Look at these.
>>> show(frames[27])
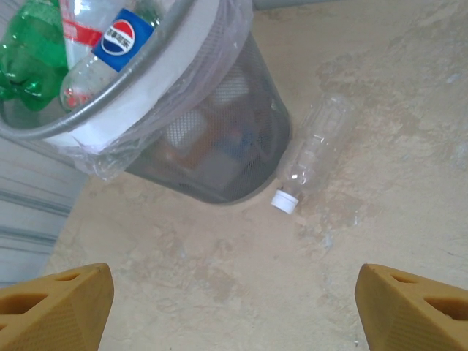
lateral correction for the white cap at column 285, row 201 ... right
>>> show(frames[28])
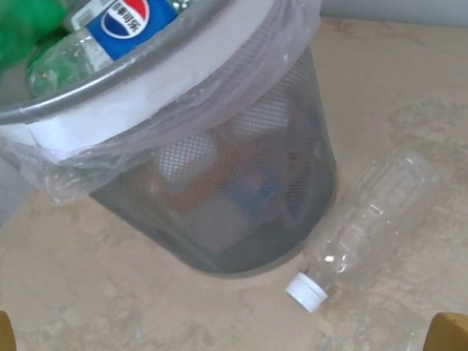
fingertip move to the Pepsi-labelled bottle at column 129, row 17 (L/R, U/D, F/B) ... 1.9 inches to the left; 2.1 inches up; 6.4 inches forward
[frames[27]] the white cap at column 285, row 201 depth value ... 14.1 inches
